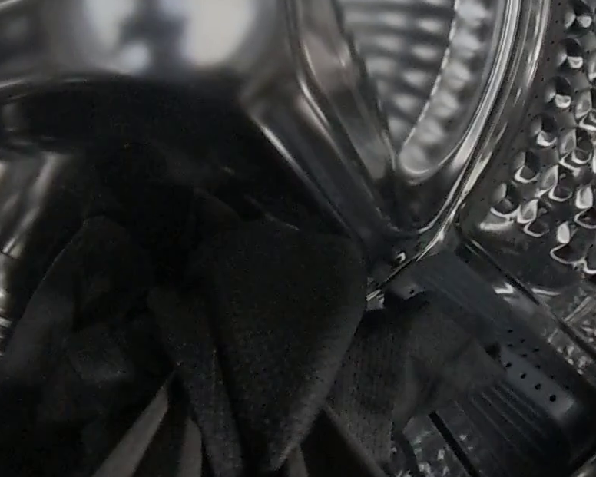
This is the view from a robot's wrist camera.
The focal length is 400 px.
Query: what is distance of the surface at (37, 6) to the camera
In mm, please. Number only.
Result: 120
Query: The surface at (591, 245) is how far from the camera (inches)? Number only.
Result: 9.4
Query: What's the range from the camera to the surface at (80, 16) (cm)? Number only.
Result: 12.9
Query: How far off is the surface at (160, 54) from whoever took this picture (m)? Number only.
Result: 0.148
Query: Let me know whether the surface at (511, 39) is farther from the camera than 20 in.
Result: No
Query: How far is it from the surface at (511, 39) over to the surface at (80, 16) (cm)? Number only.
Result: 27.6
